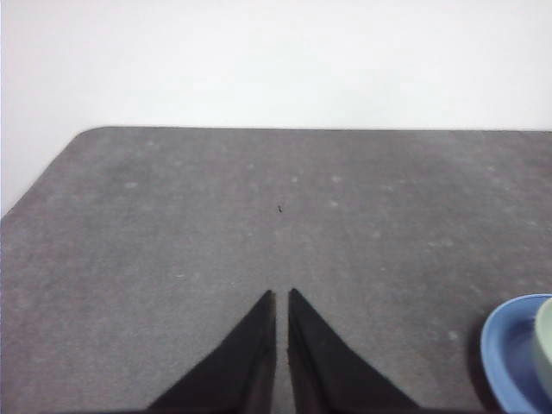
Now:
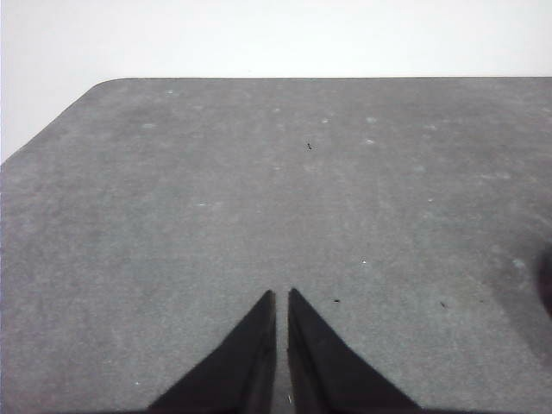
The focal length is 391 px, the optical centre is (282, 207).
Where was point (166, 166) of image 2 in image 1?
[148, 232]
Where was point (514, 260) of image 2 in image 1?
[449, 332]
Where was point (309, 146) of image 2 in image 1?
[279, 208]
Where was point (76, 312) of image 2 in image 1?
[72, 393]
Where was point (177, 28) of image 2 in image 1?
[157, 84]
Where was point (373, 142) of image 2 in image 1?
[336, 205]
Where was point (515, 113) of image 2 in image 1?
[463, 172]
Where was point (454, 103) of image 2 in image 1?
[410, 160]
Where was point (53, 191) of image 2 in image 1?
[43, 261]
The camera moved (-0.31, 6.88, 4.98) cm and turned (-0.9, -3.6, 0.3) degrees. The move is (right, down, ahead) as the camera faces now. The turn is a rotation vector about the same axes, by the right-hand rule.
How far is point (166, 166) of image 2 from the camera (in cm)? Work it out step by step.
Match in image 1: (148, 232)
Lens distortion: small
With the camera's turn undone = (148, 232) rotated by (0.9, 3.6, -0.3) degrees = (175, 226)
Disparity in y = 226 - 166 = 60 px
Pixels from centre = 226 - 207 = 19 px
Depth = (focal length * move down - pixels from centre * move ahead) / disparity = (391 * 6.88 - 19 * 4.98) / 60 = (2690.08 - 94.62) / 60 = 2595.46 / 60 = 43.3 cm
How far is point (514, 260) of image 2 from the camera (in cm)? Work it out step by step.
Match in image 1: (449, 332)
Lens distortion: small
With the camera's turn undone = (449, 332) rotated by (0.9, 3.6, -0.3) degrees = (479, 328)
Disparity in y = 328 - 260 = 68 px
Pixels from centre = 328 - 207 = 121 px
Depth = (focal length * move down - pixels from centre * move ahead) / disparity = (391 * 6.88 - 121 * 4.98) / 68 = (2690.08 - 602.58) / 68 = 2087.5 / 68 = 30.7 cm
